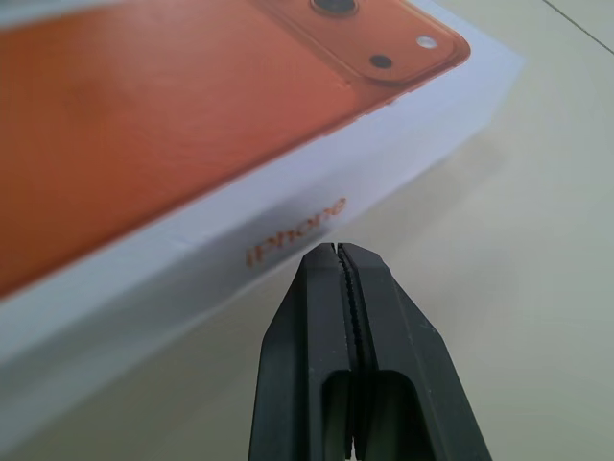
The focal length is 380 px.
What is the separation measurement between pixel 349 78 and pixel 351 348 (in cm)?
7.2

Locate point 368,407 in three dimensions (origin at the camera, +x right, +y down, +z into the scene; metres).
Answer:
(0.011, 0.029, 0.061)

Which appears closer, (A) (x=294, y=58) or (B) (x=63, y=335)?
(B) (x=63, y=335)

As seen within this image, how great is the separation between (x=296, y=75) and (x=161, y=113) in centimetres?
3.7

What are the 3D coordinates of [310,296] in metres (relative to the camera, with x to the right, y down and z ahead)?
(0.002, 0.012, 0.071)

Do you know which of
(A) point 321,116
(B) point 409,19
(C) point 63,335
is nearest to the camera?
(C) point 63,335

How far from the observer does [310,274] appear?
0.257 ft

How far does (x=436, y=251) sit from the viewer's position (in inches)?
5.11

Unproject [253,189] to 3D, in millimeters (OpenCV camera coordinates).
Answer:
(-10, -8, 77)

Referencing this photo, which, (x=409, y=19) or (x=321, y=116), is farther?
(x=409, y=19)

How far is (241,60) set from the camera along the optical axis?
102 mm

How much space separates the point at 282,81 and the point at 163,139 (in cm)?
3.6

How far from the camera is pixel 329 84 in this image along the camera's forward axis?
3.89 inches

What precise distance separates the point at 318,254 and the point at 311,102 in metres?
0.038

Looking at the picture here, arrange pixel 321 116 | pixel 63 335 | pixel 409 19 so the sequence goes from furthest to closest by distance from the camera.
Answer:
pixel 409 19, pixel 321 116, pixel 63 335

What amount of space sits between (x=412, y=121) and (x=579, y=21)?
0.655 ft

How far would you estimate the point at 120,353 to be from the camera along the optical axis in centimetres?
7.7

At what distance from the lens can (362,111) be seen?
0.092 metres

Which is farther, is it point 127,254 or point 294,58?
point 294,58

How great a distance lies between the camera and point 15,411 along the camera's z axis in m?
0.072

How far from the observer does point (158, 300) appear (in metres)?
0.075

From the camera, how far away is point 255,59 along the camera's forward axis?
103mm

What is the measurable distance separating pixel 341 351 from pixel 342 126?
0.168ft
